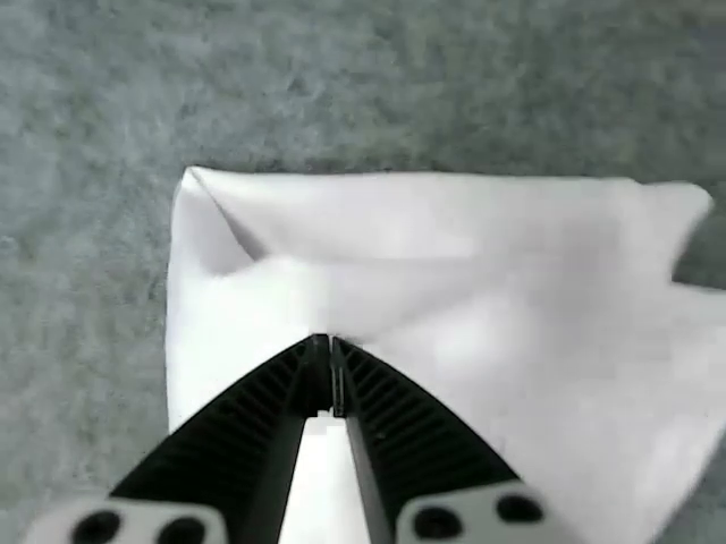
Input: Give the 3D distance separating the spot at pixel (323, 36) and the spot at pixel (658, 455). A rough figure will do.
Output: 183 millimeters
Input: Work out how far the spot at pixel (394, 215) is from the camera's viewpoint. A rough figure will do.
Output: 161 millimeters
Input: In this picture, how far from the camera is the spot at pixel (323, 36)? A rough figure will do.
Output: 143 millimeters
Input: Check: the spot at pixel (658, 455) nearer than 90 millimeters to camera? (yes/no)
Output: no
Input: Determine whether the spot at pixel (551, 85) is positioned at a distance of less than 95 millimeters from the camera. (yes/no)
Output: no
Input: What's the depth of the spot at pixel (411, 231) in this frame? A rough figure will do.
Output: 162 millimeters
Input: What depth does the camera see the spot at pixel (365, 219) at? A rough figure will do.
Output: 162 millimeters
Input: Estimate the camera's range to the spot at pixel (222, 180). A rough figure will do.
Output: 157 millimeters
